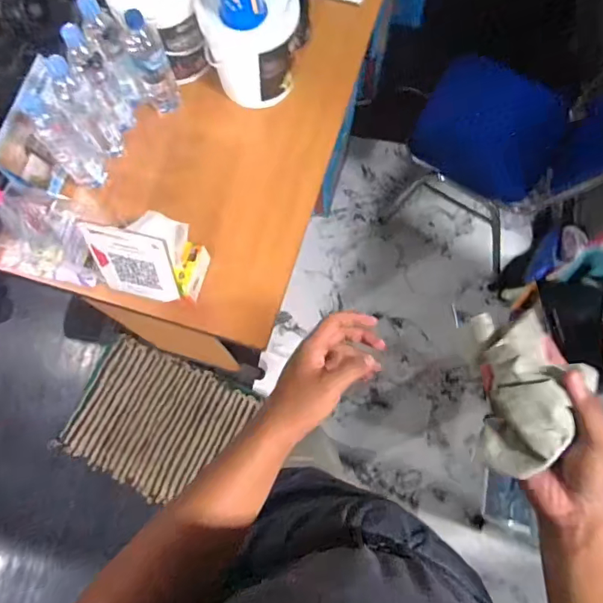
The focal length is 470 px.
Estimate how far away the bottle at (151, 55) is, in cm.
98.4
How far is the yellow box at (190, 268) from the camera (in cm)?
90.0
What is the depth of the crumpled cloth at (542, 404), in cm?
42.6
